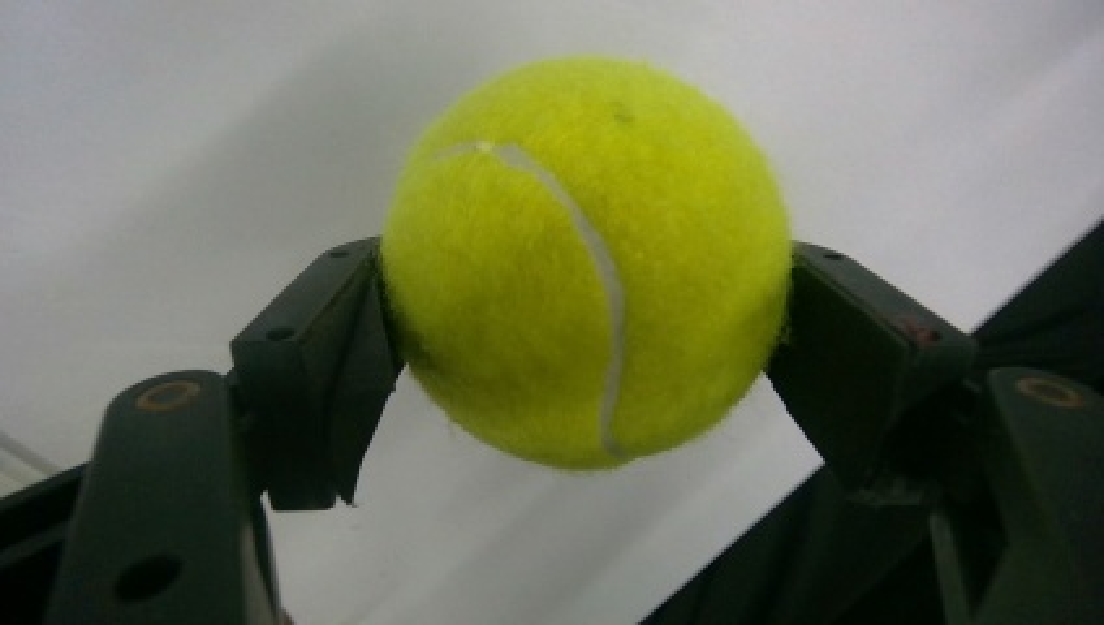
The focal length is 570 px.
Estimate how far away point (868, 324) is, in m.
0.080
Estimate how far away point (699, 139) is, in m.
0.085
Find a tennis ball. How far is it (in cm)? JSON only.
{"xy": [584, 248], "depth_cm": 7.9}
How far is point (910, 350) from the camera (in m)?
0.073
